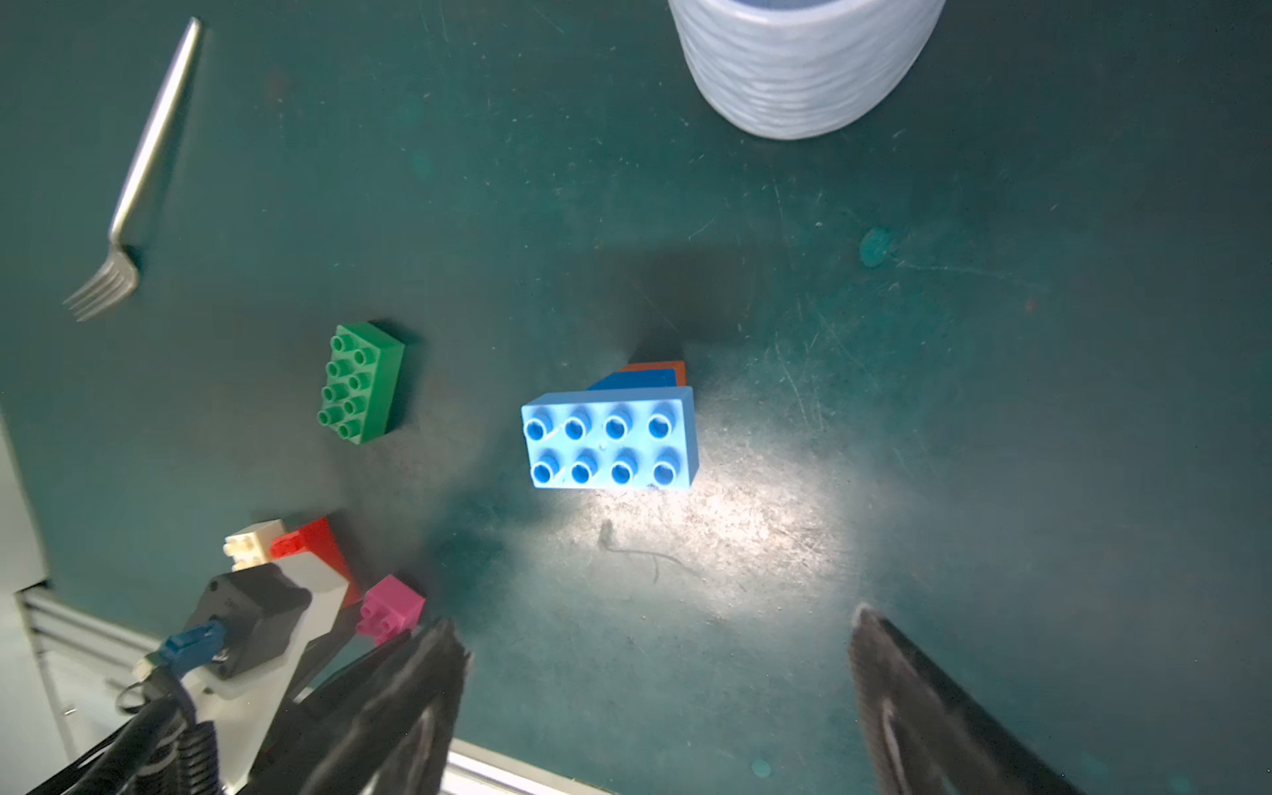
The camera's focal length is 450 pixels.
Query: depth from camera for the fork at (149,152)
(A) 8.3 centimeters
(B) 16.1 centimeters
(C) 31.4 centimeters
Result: (C) 31.4 centimeters
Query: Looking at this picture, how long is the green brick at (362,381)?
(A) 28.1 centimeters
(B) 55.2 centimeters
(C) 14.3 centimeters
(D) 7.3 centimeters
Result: (D) 7.3 centimeters
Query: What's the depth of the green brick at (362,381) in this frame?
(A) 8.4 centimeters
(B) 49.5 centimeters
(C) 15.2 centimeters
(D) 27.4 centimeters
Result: (D) 27.4 centimeters
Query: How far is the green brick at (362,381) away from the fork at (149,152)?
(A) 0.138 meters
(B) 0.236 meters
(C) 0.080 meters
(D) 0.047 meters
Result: (B) 0.236 meters
